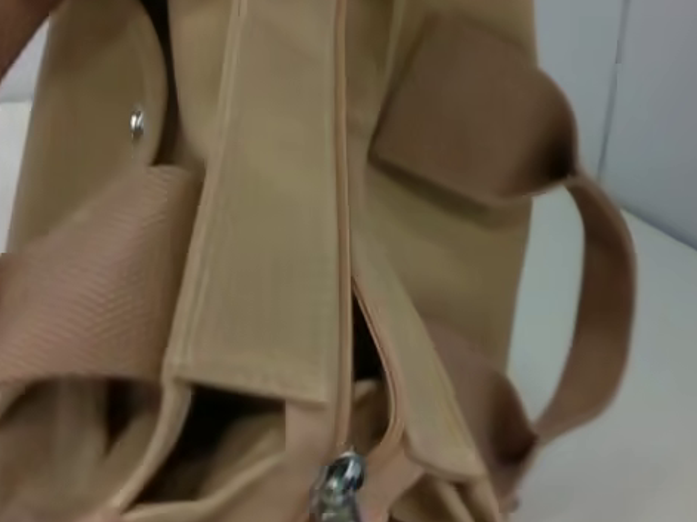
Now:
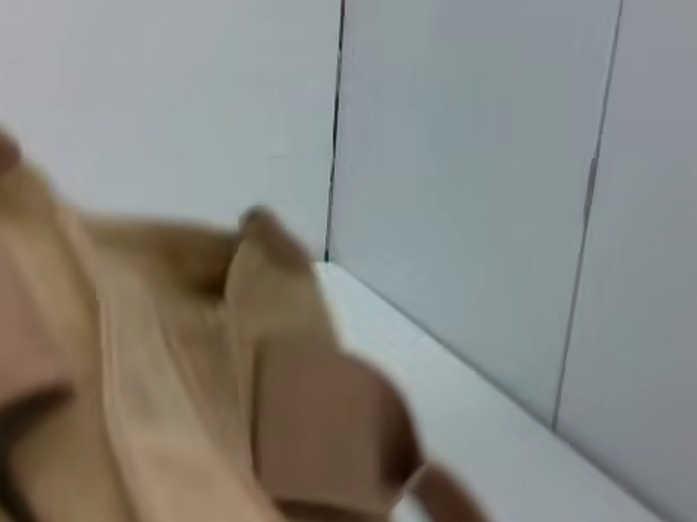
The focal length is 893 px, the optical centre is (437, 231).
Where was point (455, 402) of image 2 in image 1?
hidden
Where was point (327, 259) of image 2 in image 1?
hidden
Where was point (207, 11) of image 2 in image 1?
out of view
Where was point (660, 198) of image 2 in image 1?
out of view
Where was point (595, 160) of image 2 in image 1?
out of view
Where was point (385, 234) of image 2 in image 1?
hidden
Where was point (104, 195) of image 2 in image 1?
hidden
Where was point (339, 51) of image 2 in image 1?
out of view
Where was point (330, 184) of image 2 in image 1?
out of view
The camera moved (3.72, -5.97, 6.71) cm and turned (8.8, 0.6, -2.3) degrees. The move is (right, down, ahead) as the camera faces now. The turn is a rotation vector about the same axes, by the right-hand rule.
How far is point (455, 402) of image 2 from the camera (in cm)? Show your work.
In image 1: hidden, so can't triangulate
Depth ≈ 70.8 cm
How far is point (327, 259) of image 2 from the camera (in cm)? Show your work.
In image 1: hidden, so can't triangulate
Depth ≈ 100.4 cm
